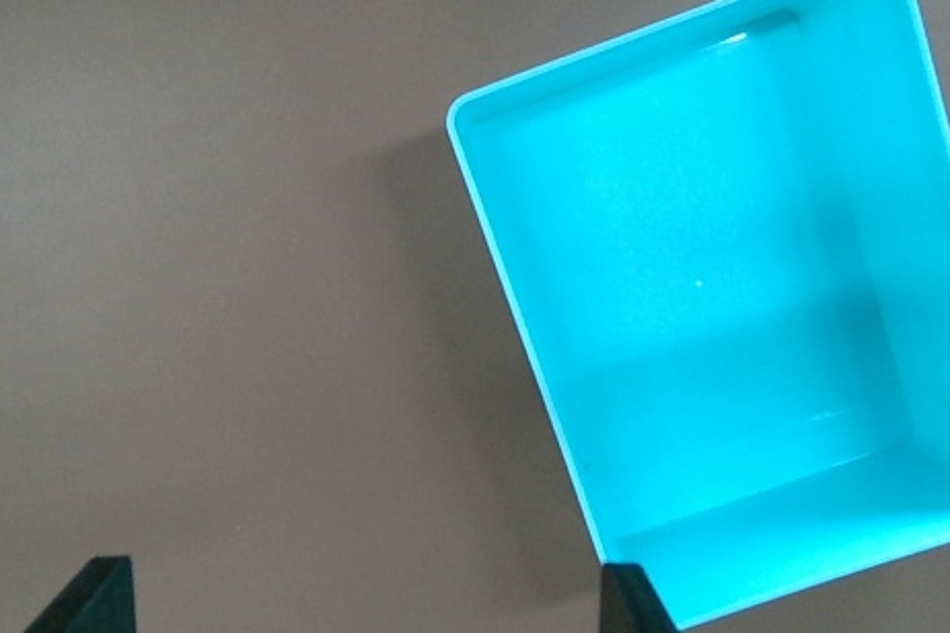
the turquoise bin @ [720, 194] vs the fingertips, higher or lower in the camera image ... higher
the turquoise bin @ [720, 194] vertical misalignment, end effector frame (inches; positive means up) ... 3.2
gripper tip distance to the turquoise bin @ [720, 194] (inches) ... 16.4
